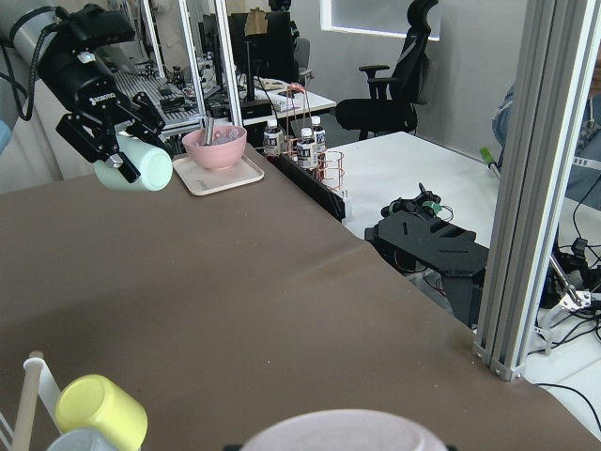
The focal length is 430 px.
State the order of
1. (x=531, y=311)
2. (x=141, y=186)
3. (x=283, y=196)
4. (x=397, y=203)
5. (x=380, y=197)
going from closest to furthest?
(x=531, y=311)
(x=141, y=186)
(x=397, y=203)
(x=283, y=196)
(x=380, y=197)

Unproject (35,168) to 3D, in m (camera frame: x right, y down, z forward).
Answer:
(-1.108, -0.231, 1.802)

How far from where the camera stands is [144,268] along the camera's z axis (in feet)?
3.326

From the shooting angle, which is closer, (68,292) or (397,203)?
(68,292)

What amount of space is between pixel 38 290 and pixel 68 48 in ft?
2.171

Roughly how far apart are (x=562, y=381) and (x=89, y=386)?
0.670 m

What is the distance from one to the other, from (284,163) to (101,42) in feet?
2.886

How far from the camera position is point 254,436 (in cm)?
56.8

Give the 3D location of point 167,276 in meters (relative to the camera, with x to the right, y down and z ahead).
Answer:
(-0.298, 0.117, 0.964)

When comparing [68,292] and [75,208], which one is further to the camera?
[75,208]

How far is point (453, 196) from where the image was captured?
1348 mm

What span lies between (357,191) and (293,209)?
373 mm

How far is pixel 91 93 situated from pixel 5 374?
527 millimetres

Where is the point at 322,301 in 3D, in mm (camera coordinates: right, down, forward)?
(39, 143, 807)

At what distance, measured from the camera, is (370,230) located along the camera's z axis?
3.363 feet

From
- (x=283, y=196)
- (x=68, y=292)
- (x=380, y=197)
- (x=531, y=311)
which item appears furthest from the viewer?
(x=380, y=197)

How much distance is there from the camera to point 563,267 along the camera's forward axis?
79.6 centimetres

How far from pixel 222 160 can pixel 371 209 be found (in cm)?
51.1

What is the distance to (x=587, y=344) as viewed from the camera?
0.734m

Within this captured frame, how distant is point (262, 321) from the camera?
2.551 ft

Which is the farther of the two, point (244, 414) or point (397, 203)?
point (397, 203)

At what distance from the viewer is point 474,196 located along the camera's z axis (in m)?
1.328

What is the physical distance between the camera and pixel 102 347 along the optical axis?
2.538ft
